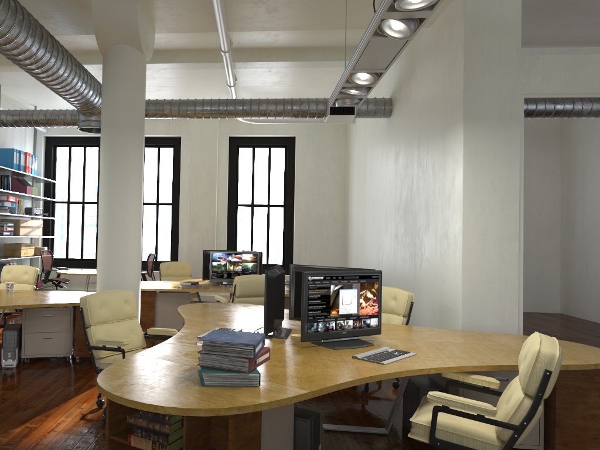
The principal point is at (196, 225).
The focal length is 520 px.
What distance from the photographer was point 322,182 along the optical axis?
40.0ft

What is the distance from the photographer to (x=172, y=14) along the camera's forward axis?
615 centimetres

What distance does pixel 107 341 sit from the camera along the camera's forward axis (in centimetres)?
419

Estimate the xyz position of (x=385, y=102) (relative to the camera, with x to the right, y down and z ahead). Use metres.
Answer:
(2.93, -1.90, 8.06)

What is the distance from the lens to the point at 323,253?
12.1m

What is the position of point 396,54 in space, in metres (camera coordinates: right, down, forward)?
(1.47, -1.25, 3.83)

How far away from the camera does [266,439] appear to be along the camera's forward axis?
296 centimetres

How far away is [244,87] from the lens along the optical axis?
398 inches

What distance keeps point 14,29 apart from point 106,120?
144 cm

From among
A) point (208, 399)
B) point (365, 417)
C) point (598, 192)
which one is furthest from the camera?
point (598, 192)

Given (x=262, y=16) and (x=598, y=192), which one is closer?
(x=262, y=16)

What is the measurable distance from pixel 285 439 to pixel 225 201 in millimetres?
9472

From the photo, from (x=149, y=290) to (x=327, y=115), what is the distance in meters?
3.83

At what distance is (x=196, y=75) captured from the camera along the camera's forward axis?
9.41 m

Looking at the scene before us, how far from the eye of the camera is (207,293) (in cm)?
1220

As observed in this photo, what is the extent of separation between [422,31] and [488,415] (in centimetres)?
540

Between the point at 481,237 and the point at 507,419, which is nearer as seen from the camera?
the point at 507,419

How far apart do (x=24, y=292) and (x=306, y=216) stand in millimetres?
7312

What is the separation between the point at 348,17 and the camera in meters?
6.12

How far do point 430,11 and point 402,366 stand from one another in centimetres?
216

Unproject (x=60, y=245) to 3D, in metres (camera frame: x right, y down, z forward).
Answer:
(-4.83, 0.74, 18.43)

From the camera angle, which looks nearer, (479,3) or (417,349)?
(417,349)

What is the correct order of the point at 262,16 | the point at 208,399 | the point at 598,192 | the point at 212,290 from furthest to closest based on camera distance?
the point at 598,192, the point at 212,290, the point at 262,16, the point at 208,399
